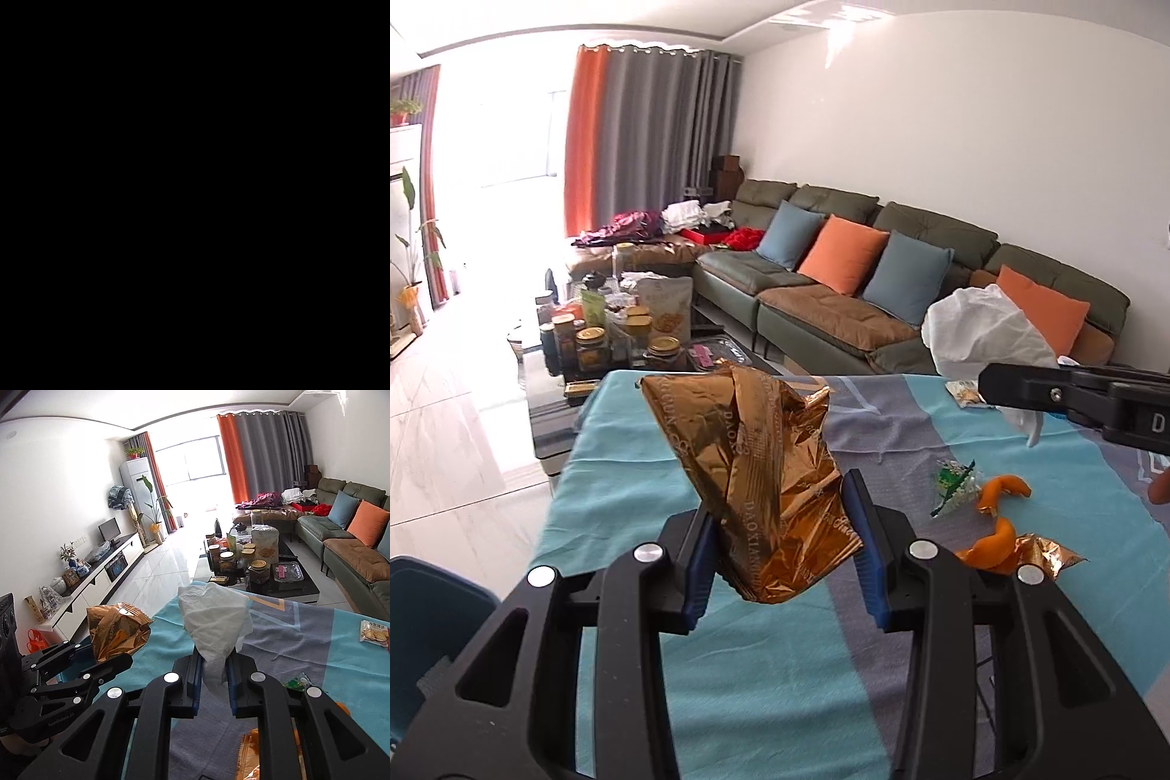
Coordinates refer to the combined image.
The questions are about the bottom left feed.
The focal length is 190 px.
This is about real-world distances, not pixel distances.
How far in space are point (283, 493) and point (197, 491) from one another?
90.91 inches

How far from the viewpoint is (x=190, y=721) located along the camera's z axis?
19.5cm

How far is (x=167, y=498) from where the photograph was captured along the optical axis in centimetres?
334.0

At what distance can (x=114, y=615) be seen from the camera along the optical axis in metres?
0.176

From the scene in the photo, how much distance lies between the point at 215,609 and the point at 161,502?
373.5cm

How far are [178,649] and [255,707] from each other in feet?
0.838

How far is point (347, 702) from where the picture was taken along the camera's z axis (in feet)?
0.465

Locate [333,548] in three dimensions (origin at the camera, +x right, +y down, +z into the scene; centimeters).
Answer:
(108.6, -31.6, 114.4)

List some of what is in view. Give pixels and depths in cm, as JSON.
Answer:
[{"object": "white tissue", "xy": [215, 624], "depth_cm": 9.8}]

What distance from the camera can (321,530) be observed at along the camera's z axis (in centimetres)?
138.3

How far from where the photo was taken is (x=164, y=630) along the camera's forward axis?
353 millimetres

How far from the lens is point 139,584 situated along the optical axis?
2.227 m

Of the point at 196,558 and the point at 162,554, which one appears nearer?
the point at 196,558

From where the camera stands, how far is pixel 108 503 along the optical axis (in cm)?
264.4

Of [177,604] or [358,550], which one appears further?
[358,550]

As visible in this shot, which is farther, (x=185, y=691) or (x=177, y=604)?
(x=177, y=604)

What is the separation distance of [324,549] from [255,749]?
5.627ft

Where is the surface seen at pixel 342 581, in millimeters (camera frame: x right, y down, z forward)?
(1128, -49, 1082)
